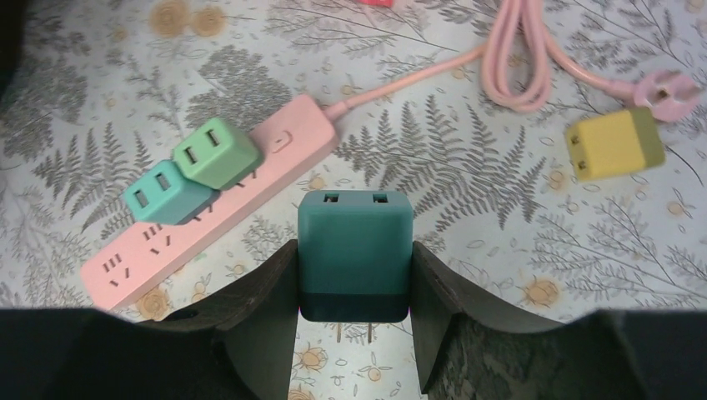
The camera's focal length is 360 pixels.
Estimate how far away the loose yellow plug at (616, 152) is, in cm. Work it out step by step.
Real size: about 4.1 cm
Endpoints: (607, 114), (622, 175)
Apparent size = sqrt((622 - 607)^2 + (175 - 114)^2) = 63 px
Distance from the camera = focal length * real size / apparent size = 360 * 4.1 / 63 = 23.4 cm
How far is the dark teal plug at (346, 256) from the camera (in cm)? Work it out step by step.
Real size: about 3.9 cm
Endpoints: (298, 256), (411, 256)
Apparent size = 411 - 298 = 113 px
Distance from the camera = focal length * real size / apparent size = 360 * 3.9 / 113 = 12.4 cm
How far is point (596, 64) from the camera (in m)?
0.263
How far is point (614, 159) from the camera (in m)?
0.230
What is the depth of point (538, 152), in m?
0.263
